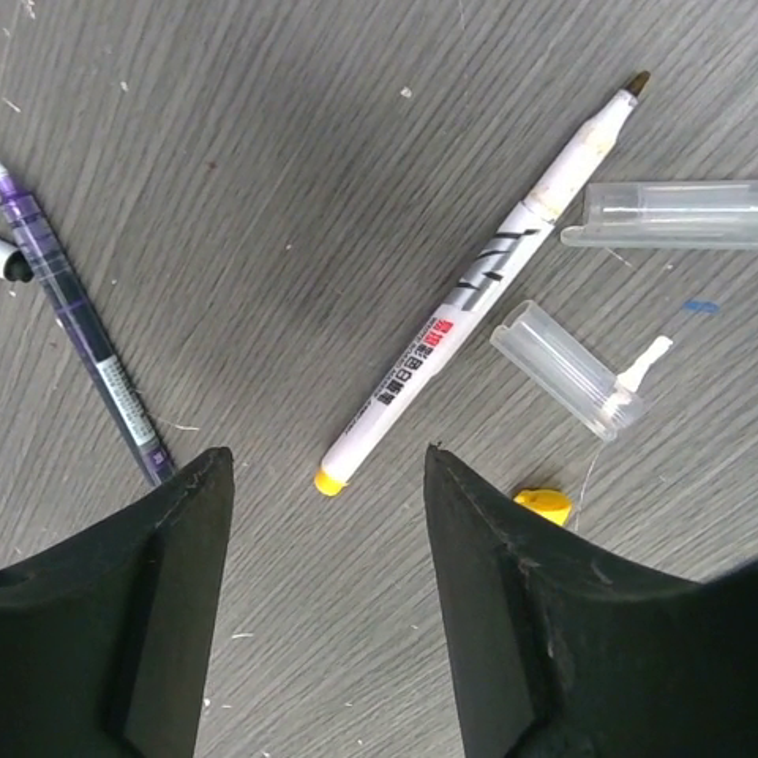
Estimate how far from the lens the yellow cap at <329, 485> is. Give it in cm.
18.6 centimeters
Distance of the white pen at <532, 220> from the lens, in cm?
14.1 centimeters
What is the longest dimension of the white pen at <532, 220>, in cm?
13.2 centimeters
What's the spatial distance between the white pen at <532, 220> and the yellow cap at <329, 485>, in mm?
93 millimeters
